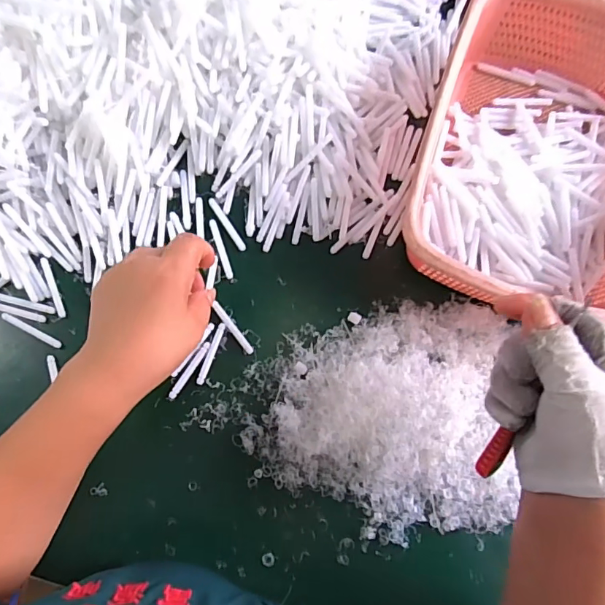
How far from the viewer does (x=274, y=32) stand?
47.7cm

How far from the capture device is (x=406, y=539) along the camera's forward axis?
1.243ft

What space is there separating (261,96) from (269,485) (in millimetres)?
354

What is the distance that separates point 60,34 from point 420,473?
500 millimetres

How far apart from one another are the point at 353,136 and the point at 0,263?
344mm

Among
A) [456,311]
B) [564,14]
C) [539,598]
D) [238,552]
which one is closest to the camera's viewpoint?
[539,598]

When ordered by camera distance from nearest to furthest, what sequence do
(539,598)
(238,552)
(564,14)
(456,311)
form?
(539,598) < (238,552) < (456,311) < (564,14)

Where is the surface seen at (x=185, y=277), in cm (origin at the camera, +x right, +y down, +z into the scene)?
(-8.4, -1.4, 33.0)

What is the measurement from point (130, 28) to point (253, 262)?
234mm

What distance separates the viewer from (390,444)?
37.9 cm

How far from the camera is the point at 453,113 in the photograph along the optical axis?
1.626 ft

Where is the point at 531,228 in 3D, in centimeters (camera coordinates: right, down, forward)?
(20.4, -6.1, 45.7)

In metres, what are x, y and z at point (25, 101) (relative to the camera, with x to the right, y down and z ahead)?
(-0.247, -0.173, 0.428)

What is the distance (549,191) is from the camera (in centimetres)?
48.0

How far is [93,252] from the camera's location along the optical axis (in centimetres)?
42.5

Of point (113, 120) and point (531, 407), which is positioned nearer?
point (531, 407)

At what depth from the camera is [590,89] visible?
0.524 m

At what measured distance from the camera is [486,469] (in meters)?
0.329

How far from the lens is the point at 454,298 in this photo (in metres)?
0.455

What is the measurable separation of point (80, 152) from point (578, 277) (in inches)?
18.32

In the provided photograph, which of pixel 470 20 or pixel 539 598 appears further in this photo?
pixel 470 20

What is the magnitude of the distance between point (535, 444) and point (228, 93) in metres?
0.392
